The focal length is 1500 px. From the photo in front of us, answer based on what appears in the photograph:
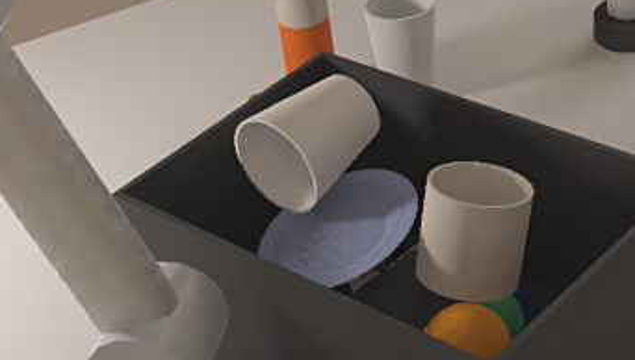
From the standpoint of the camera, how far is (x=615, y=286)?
3.550 ft

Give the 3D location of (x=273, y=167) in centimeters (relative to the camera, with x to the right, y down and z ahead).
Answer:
(-3.7, -1.0, 126.8)

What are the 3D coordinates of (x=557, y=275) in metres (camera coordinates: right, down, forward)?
(0.207, 0.082, 1.285)

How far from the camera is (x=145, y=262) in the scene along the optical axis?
3.556 ft

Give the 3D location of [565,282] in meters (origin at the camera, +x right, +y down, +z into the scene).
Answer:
(0.213, 0.088, 1.283)

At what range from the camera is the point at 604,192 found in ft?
3.921

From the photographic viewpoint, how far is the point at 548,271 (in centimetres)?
129.1

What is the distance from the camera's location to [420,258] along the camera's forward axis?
45.81 inches

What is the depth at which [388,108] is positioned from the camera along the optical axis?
4.347 ft

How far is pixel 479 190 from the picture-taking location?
1.191 metres

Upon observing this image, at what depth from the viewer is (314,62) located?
1.344 m

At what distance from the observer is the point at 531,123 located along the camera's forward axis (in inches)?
47.84
